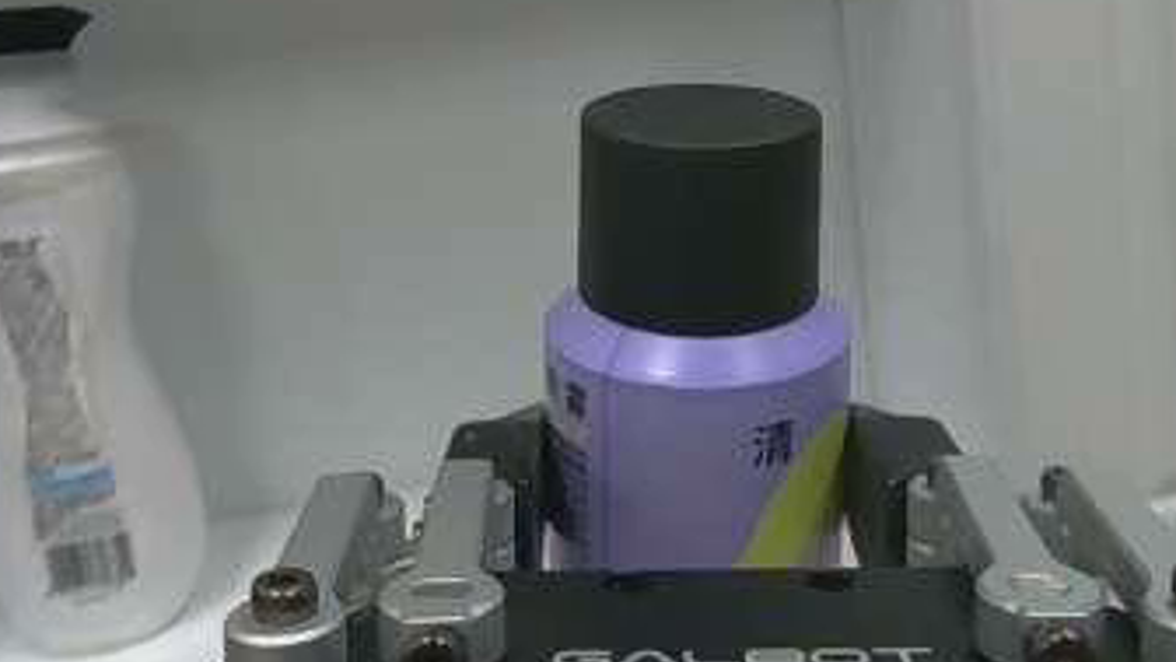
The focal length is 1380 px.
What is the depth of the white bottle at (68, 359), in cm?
30.5
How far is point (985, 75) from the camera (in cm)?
26.9
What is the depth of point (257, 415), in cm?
36.7
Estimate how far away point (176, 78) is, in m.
0.356
